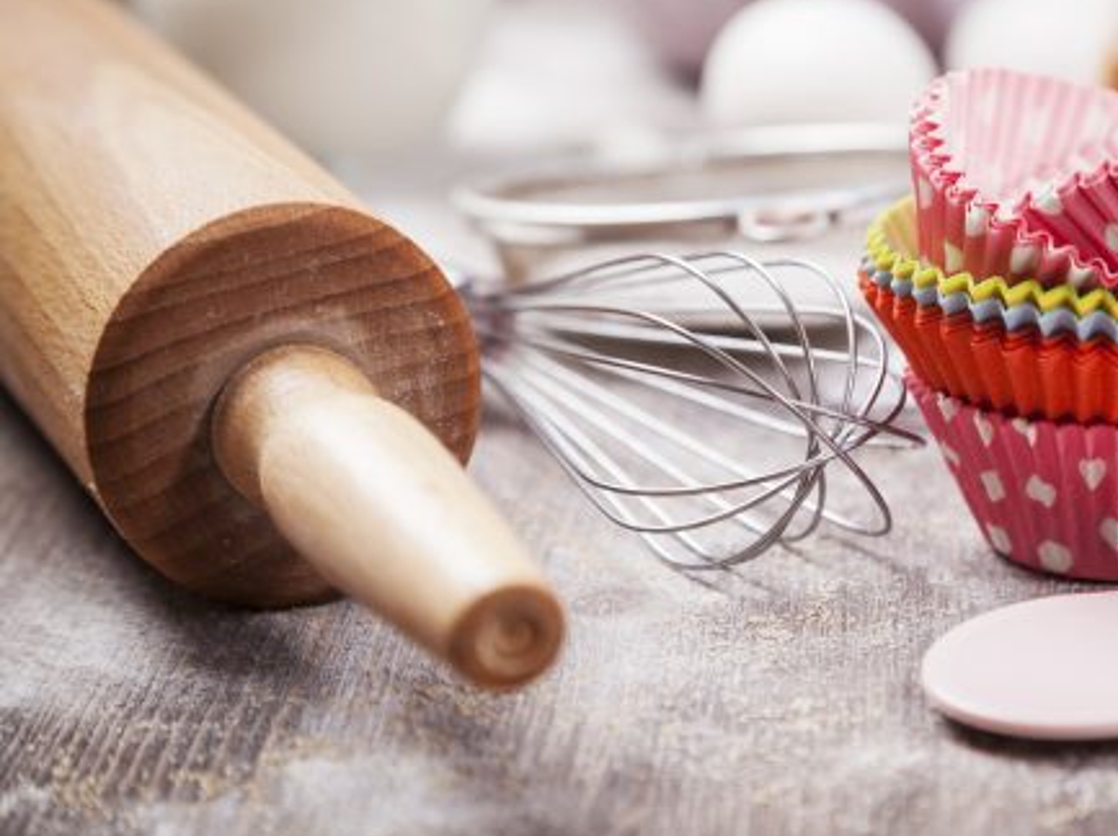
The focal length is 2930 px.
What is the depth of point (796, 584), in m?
0.428
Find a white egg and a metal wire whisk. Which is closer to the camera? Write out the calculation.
White egg: pixel (814, 60), depth ≈ 62.1 cm
Metal wire whisk: pixel (698, 398), depth ≈ 47.5 cm
Compare the depths: 47.5 < 62.1
Answer: metal wire whisk
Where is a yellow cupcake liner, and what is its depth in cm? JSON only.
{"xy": [923, 274], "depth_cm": 40.8}
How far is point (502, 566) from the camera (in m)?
0.346
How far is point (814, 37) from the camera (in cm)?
62.3
